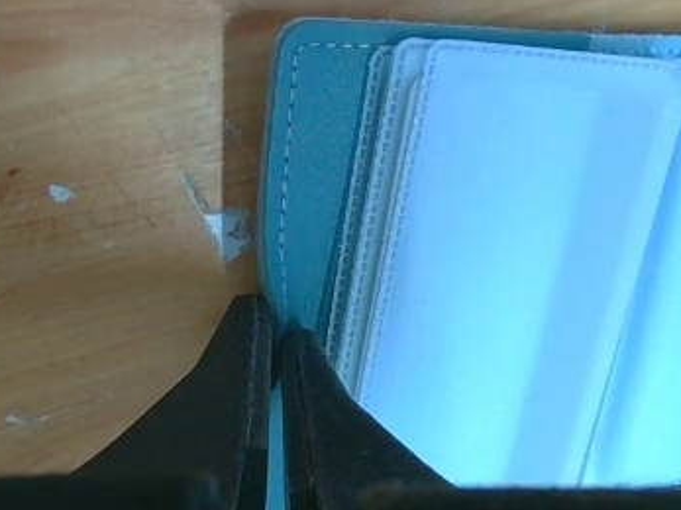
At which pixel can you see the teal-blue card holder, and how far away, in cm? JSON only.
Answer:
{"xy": [619, 269], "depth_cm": 16.4}

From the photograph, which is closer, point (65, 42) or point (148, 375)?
point (65, 42)

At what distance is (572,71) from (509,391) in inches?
2.42

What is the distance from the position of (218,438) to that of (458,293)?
72 mm

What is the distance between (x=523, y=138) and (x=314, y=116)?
37 millimetres

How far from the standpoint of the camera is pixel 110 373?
145mm

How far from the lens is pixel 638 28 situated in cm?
16.7

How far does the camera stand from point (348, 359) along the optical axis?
0.496 ft

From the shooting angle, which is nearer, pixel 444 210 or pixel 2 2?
pixel 2 2

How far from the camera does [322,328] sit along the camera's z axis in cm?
14.8

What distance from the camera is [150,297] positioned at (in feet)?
0.47

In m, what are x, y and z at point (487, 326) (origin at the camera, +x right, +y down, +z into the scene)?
(0.027, 0.013, 0.159)

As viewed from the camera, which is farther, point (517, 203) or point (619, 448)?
point (619, 448)

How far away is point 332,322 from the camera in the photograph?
148 mm

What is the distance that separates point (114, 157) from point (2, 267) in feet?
0.08

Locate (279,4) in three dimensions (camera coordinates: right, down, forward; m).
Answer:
(-0.010, -0.041, 0.137)

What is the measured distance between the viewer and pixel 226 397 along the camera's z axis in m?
0.11

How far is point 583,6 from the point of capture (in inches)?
6.33
